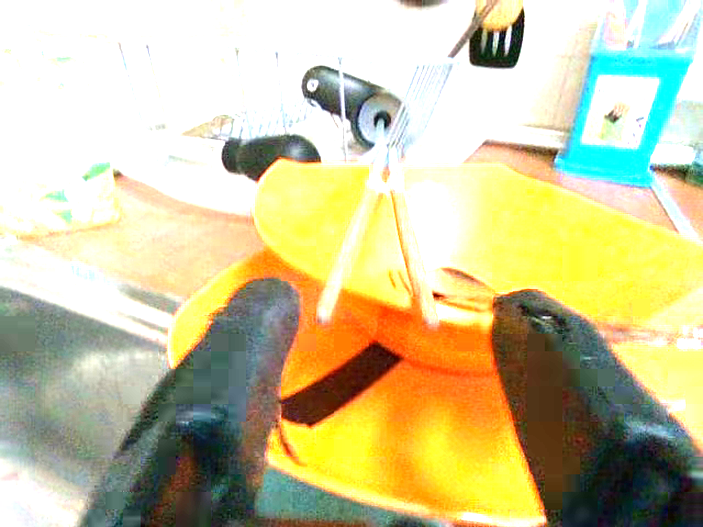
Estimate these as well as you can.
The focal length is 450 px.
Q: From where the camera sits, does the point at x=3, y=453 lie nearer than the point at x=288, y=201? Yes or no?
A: no
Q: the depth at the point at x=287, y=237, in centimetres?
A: As far as I can tell, the point at x=287, y=237 is 16.3 cm from the camera.
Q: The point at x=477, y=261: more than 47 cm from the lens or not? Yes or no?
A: no
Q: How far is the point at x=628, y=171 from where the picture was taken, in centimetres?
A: The depth at the point at x=628, y=171 is 54.3 cm.
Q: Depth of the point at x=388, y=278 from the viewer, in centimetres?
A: Along the camera's viewing axis, the point at x=388, y=278 is 24.8 cm out.
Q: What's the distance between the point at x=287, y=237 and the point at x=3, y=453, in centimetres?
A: The estimated distance from the point at x=3, y=453 to the point at x=287, y=237 is 27.7 cm.
